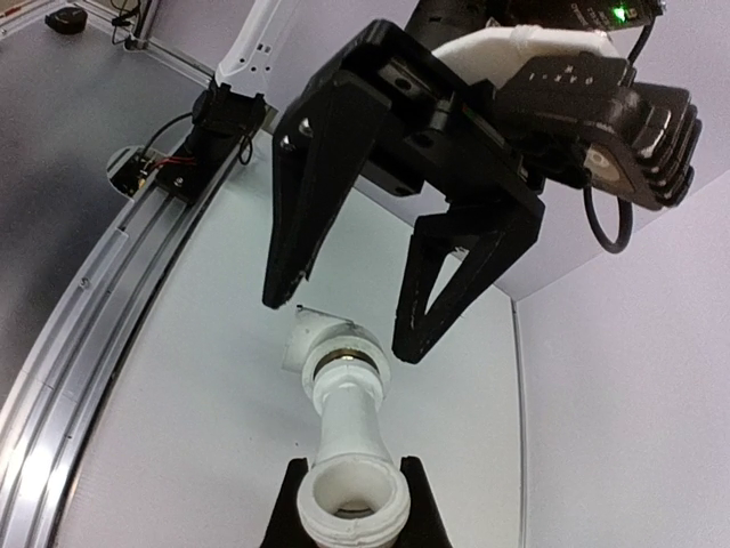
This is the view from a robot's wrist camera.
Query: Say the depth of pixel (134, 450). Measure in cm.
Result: 34 centimeters
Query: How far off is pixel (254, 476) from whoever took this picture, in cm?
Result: 40 centimeters
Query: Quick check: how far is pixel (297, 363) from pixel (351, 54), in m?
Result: 0.14 meters
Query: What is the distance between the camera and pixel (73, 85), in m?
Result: 0.47 meters
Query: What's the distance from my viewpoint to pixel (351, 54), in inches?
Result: 5 inches
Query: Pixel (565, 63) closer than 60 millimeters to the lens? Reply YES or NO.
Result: NO
